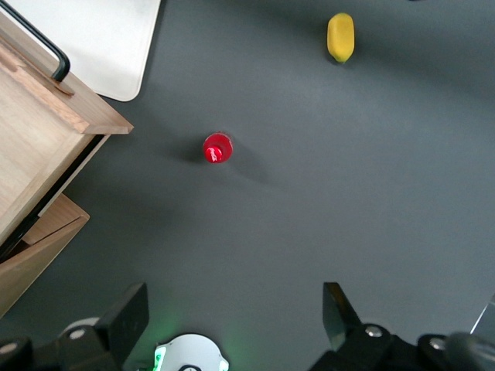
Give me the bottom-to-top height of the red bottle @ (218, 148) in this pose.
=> It's 18.7 cm tall.
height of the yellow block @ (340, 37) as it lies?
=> I'd say 4.1 cm.
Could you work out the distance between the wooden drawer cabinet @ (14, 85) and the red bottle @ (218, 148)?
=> 27.4 cm
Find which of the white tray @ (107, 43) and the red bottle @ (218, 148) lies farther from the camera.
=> The white tray lies farther out.
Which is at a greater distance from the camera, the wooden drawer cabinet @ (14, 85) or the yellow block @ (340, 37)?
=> The yellow block is more distant.
